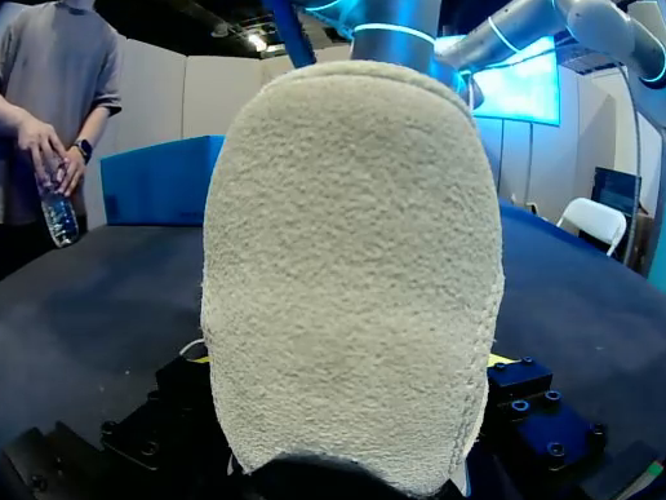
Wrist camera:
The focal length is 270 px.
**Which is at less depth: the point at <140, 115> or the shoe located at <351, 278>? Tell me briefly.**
The shoe located at <351, 278>, it seems.

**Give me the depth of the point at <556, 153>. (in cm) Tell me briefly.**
The depth is 163.4 cm.

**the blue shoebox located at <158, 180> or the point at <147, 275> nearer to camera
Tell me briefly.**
Pretty sure it's the point at <147, 275>.

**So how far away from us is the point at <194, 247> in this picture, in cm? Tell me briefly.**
That's 31.5 cm.

